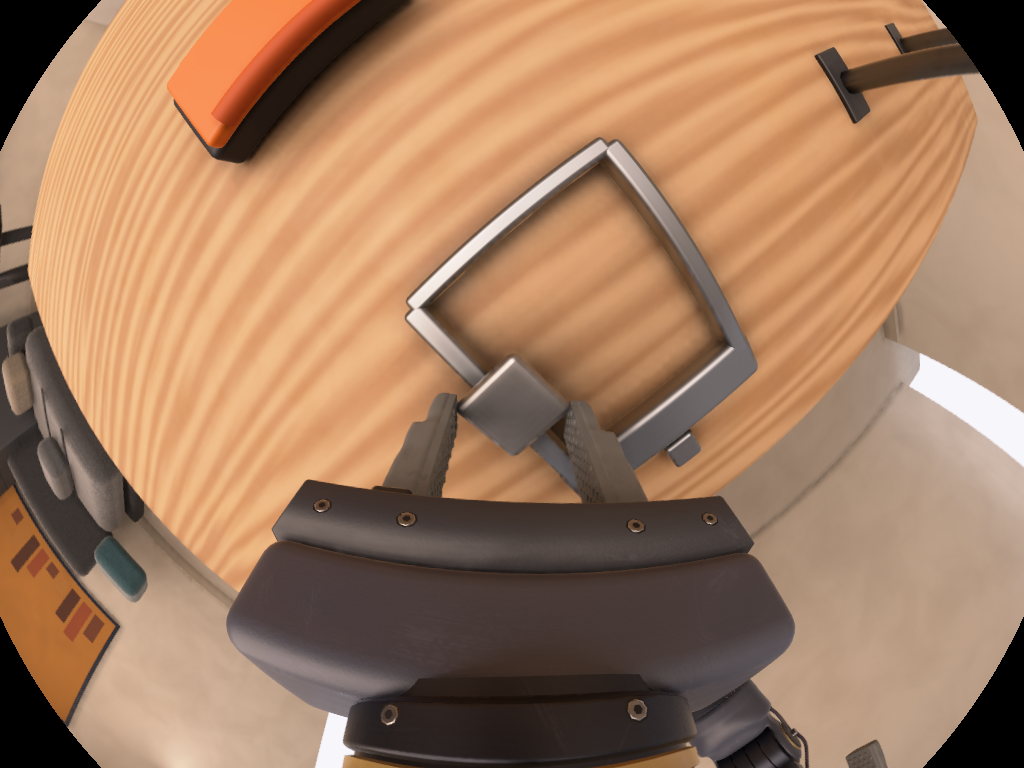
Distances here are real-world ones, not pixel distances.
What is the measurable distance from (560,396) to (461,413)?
0.046 m

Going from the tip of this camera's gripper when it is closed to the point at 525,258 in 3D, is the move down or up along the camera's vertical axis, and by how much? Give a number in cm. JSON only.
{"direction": "up", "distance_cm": 7.5}

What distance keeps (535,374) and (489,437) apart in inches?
1.49

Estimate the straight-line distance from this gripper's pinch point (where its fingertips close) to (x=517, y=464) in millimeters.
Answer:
50

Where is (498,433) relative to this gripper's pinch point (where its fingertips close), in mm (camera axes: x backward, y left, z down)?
(5, 6, 8)

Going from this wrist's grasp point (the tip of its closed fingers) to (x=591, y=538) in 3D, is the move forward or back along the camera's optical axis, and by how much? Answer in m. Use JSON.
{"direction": "back", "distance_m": 0.098}

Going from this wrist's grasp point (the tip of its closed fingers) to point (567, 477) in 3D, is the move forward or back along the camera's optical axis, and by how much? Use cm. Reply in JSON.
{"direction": "forward", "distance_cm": 2.2}

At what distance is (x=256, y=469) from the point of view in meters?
0.205

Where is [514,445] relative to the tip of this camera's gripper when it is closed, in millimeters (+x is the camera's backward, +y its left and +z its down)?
(3, -1, 14)

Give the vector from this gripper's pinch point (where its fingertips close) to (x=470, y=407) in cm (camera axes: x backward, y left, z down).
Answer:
(1.1, 1.9, -0.4)

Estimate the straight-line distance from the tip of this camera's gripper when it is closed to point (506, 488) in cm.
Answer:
6.7

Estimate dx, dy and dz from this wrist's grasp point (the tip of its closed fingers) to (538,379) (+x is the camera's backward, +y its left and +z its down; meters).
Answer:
(0.014, -0.012, -0.017)

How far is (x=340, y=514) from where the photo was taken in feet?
0.211

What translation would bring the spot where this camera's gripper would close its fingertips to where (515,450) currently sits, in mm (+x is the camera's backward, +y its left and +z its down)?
(2, -2, 17)

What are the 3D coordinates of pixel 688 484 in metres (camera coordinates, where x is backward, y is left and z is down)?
(-0.211, -0.125, 0.071)

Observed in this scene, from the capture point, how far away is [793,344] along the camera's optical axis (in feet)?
0.563

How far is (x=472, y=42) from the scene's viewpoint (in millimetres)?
108

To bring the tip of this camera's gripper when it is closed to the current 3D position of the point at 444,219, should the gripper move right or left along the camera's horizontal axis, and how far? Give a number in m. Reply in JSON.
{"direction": "left", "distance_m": 0.032}

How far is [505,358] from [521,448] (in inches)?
1.79

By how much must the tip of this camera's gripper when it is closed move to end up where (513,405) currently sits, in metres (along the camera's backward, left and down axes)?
(0.011, -0.001, -0.005)
